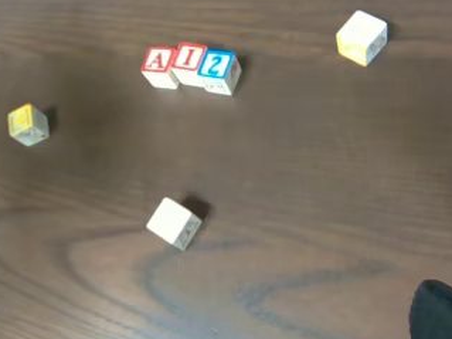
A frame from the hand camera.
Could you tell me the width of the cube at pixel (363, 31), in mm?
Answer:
roughly 38 mm
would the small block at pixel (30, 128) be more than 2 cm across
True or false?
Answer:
true
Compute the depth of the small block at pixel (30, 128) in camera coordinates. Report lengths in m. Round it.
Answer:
It's about 0.49 m away.
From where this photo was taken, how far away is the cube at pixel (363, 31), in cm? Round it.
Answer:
Approximately 39 cm.
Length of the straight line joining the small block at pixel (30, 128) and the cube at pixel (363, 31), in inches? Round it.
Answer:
My estimate is 13 in.
